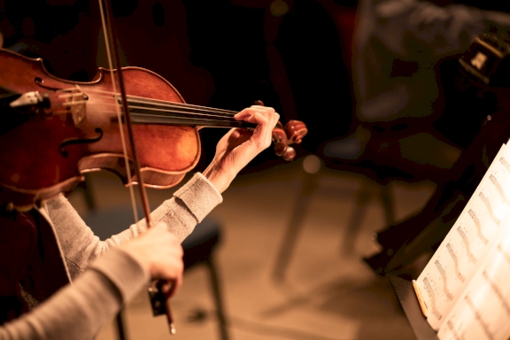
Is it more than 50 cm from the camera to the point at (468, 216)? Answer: yes
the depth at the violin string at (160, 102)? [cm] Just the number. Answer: 96.2
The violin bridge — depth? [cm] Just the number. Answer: 86.9
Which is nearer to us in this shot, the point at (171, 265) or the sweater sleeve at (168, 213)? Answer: point at (171, 265)
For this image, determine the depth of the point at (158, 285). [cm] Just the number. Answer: 76.9
